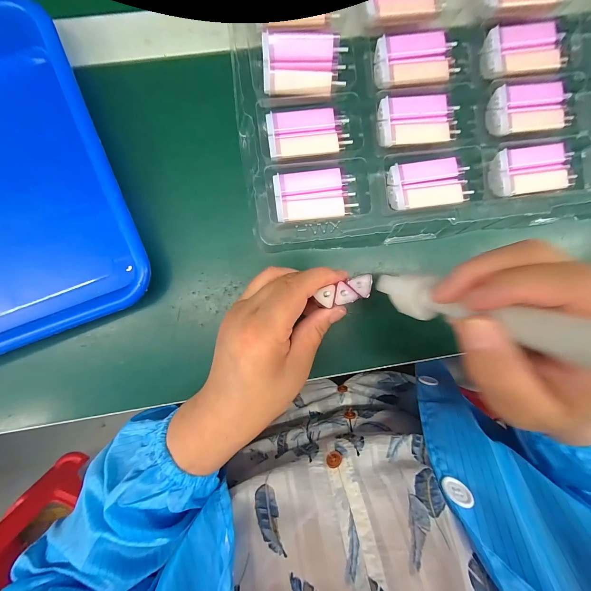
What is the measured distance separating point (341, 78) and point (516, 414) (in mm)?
273

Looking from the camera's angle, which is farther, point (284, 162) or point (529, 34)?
point (529, 34)

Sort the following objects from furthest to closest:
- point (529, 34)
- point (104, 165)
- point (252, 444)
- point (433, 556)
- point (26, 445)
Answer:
1. point (26, 445)
2. point (529, 34)
3. point (252, 444)
4. point (104, 165)
5. point (433, 556)

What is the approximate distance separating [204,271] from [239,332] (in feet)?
0.322

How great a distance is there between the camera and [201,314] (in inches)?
9.59

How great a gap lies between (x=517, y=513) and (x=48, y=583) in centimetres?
32.3

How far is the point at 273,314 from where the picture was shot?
16.8cm

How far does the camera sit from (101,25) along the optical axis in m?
0.227

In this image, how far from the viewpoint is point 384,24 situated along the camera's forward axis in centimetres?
22.8

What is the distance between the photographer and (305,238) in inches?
8.74

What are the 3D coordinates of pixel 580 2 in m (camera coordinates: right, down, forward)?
(0.248, -0.256, 0.240)

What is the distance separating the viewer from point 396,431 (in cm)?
26.6

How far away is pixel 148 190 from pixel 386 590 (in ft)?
1.051

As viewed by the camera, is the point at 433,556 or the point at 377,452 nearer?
the point at 433,556

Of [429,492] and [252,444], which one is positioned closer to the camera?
[429,492]

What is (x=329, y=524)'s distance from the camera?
18.9 cm

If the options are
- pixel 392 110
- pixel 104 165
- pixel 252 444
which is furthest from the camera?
pixel 252 444

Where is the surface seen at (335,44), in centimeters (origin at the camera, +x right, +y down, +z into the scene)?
(3.3, -20.4, 22.3)

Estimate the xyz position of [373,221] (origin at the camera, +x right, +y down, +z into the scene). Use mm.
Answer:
(63, -60, 223)

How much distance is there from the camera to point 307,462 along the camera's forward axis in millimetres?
219

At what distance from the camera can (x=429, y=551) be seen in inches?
6.44

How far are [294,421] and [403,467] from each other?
141 mm

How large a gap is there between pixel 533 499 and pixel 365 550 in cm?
11.5
